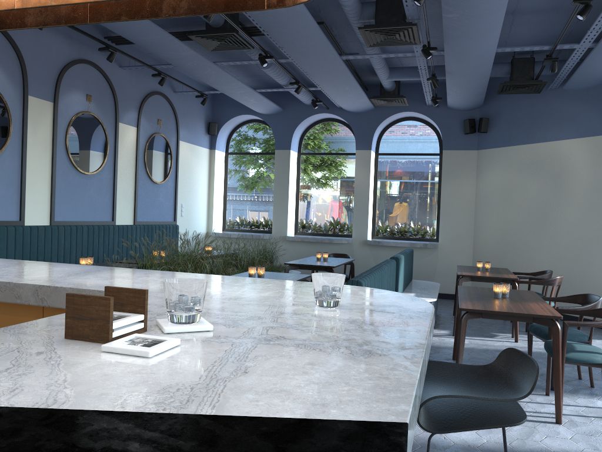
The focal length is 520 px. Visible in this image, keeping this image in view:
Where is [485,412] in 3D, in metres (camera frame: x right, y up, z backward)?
(0.59, -0.59, -1.67)

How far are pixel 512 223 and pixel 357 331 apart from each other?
7.95m

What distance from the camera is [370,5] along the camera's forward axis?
5.68 meters

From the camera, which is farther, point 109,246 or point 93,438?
point 109,246

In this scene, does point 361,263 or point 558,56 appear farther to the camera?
point 361,263

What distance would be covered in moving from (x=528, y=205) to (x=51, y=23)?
25.0 feet

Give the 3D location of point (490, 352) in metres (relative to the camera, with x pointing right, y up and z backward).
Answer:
(2.05, -1.37, -5.64)

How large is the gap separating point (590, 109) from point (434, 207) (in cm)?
324

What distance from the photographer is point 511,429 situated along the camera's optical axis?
3539 mm

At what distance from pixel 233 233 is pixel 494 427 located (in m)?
8.96

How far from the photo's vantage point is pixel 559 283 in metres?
6.26

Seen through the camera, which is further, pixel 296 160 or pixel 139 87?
pixel 296 160

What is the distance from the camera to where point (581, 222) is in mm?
7504

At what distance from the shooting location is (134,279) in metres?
2.15

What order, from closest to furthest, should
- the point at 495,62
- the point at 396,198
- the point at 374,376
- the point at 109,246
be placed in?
the point at 374,376, the point at 109,246, the point at 495,62, the point at 396,198

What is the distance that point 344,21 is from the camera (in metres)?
6.68

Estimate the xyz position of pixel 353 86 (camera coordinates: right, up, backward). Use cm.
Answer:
(80, 215, -806)

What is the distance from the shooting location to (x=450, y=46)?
605 centimetres

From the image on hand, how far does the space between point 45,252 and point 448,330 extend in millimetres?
5140

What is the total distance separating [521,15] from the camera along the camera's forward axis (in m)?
6.25

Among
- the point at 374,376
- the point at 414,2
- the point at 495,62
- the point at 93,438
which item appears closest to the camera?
the point at 93,438

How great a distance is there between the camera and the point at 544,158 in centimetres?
806

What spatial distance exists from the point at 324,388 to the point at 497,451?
9.21 feet
